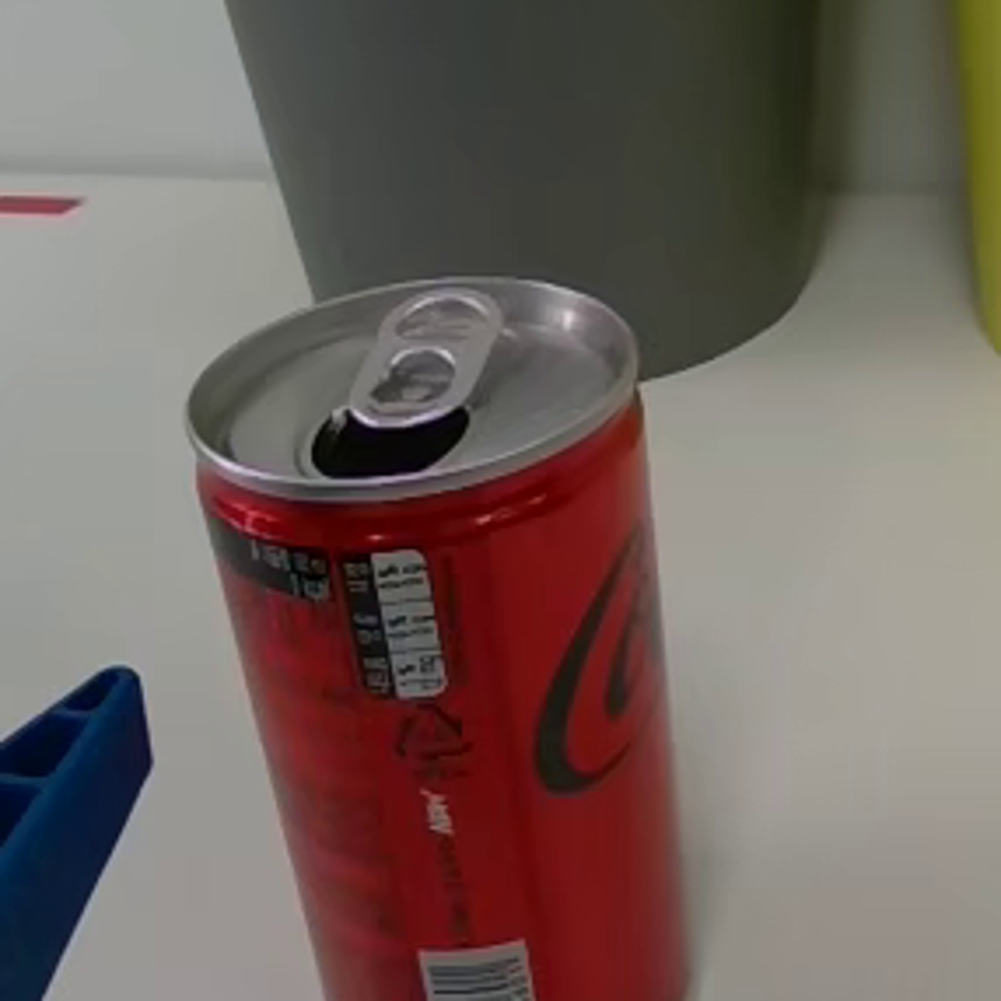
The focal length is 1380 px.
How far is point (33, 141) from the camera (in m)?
0.619
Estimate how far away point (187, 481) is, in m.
0.351
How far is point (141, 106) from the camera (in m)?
0.595
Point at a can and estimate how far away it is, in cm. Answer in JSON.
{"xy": [439, 568], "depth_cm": 14.1}
